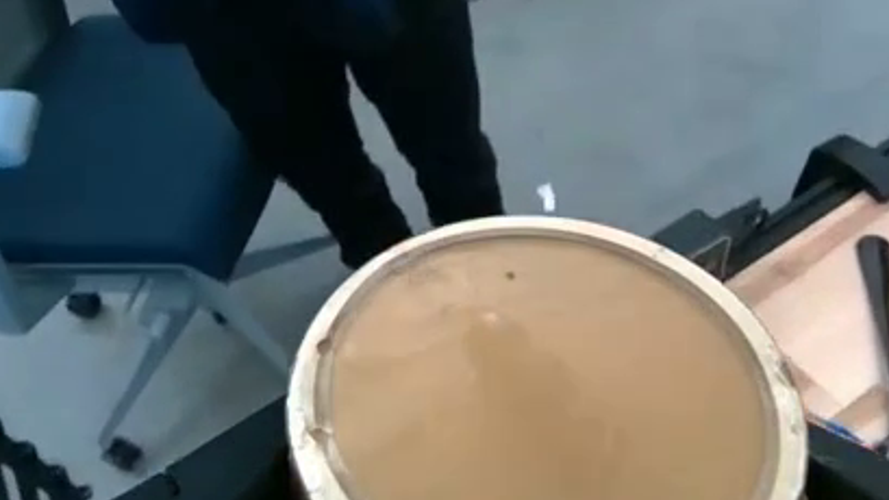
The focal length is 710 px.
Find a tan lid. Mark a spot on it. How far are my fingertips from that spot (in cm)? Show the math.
Where the fingertips would meet: pixel (530, 420), depth ≈ 10.9 cm
Tan lid: pixel (540, 416), depth ≈ 8.1 cm
Ahead = object depth - fingertip depth = 8.1 - 10.9 = -2.8 cm
Right of the fingertips ≈ -0.2 cm
Down from the fingertips ≈ -0.5 cm
Total distance = sqrt(ahead^2 + right^2 + down^2) = sqrt((-2.8)^2 + (-0.2)^2 + (-0.5)^2) = 2.9 cm
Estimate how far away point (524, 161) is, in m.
1.685
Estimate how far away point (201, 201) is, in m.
0.937
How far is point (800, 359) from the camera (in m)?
0.400
